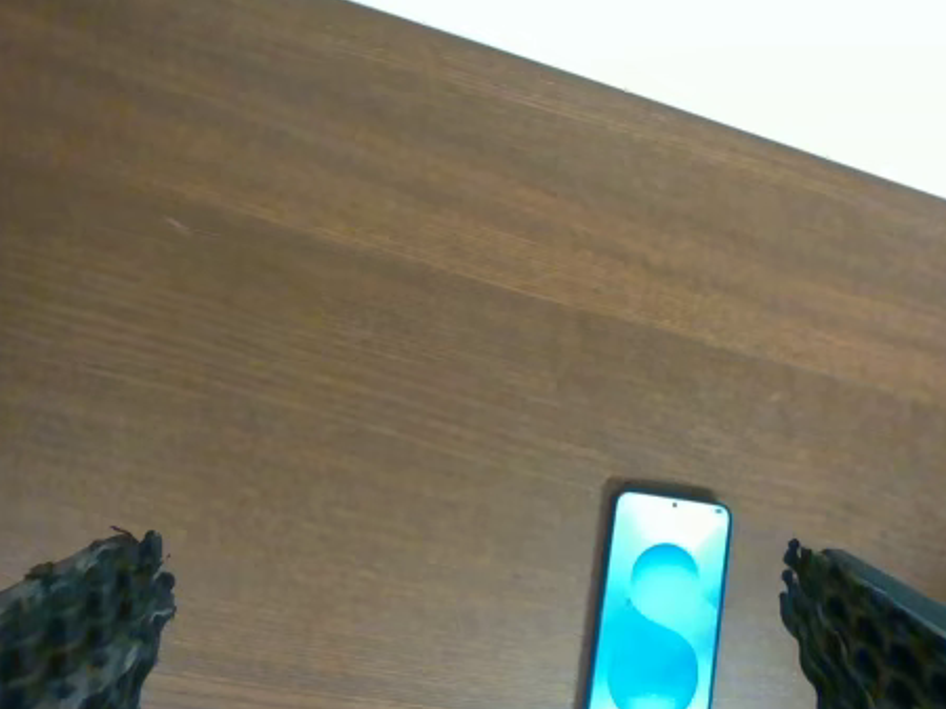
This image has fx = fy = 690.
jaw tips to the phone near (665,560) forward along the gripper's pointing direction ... 23.8 centimetres
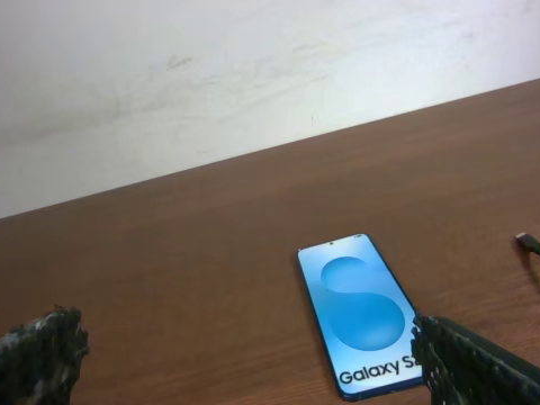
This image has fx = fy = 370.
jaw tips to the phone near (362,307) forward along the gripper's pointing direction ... 16.1 centimetres
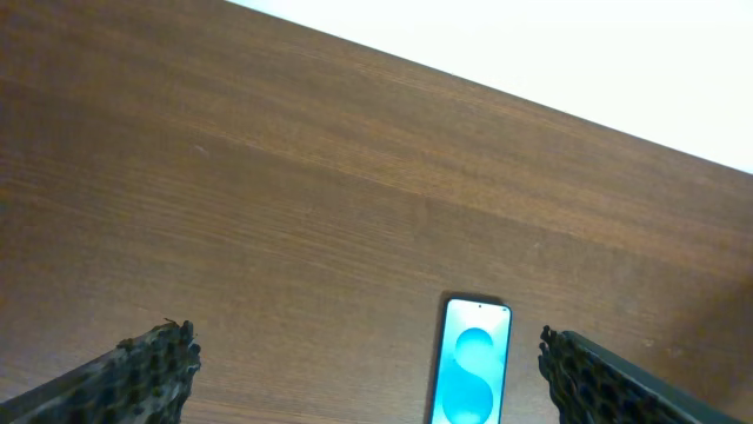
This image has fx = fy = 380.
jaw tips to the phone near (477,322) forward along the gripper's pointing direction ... 24.7 centimetres
